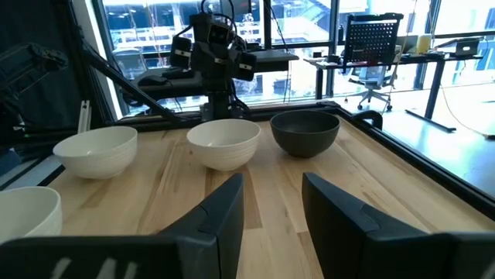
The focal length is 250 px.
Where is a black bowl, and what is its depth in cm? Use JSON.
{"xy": [317, 123], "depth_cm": 60.5}
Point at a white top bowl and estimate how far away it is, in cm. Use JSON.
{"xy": [29, 204], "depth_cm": 35.1}
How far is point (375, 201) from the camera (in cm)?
40.9
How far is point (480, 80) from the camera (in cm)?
360.8
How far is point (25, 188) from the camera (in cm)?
35.4
